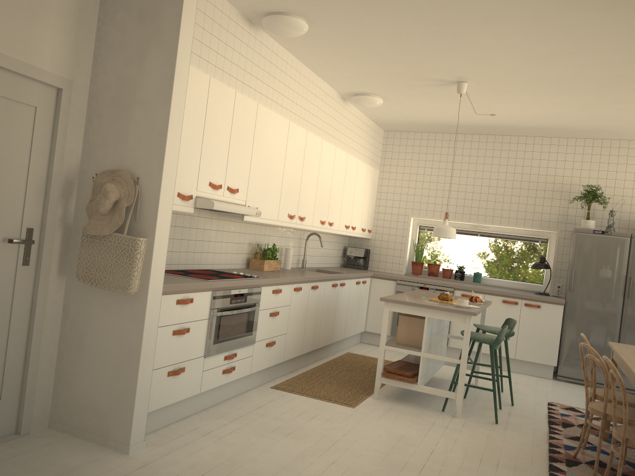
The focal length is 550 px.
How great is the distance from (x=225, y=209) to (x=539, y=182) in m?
4.62

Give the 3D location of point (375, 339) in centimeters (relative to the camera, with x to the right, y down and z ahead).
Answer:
(75, 137, 711)

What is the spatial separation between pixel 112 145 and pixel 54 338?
118 cm

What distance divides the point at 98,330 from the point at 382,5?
273cm

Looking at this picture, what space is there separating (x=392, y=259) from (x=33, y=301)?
521 centimetres

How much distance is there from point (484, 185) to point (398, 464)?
15.3ft

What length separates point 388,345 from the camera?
183 inches

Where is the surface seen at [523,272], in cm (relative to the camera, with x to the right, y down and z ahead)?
(266, 50, 711)

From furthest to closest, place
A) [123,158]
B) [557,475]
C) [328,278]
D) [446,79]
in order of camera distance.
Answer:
[328,278] > [446,79] > [557,475] > [123,158]

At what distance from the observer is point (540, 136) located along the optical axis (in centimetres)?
694

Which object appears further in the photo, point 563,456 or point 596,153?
point 596,153

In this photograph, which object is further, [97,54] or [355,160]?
[355,160]

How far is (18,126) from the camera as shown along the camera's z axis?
2.91 m

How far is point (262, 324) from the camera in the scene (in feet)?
14.6

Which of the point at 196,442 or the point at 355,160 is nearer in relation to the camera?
the point at 196,442

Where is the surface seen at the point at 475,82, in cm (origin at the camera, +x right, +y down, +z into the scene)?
(145, -140, 507)

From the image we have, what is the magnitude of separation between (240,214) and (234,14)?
1458 mm

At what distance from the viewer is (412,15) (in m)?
3.78

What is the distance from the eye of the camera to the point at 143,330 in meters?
3.03

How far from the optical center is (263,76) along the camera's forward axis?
449 centimetres

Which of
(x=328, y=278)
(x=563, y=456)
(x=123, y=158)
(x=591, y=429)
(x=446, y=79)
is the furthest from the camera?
(x=328, y=278)

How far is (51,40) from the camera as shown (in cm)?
299

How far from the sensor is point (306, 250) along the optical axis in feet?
20.6
